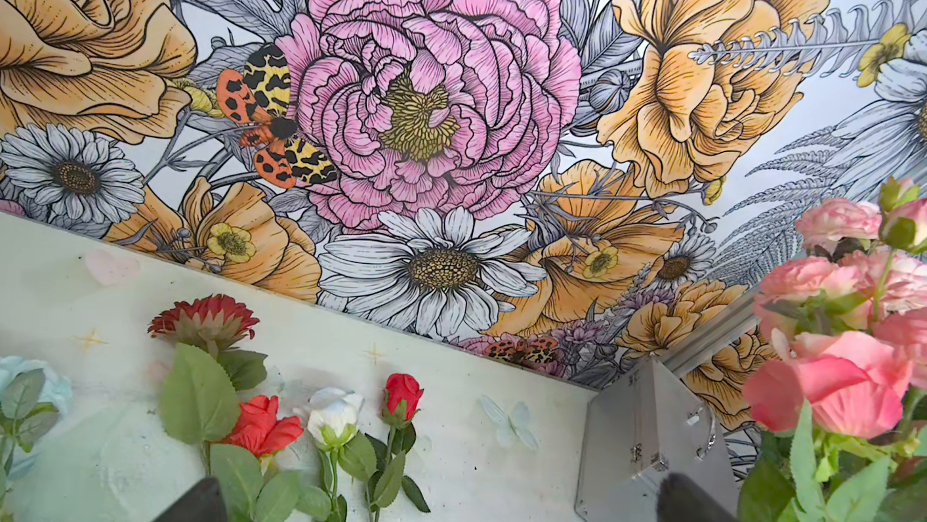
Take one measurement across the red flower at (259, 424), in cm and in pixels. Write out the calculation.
Actual size: about 5.6 cm
Edge pixels: (240, 415), (293, 442)
Size in the image = sqrt((293 - 240)^2 + (442 - 415)^2) = 59 px
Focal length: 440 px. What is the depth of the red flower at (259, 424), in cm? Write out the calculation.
Distance = focal length * actual size / size in the image = 440 * 5.6 / 59 = 41.8 cm
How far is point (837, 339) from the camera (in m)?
0.26
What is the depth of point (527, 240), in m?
0.65
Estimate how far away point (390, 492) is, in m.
0.49
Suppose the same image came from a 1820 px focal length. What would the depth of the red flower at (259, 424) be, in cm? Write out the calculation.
Distance = focal length * actual size / size in the image = 1820 * 5.6 / 59 = 172.7 cm
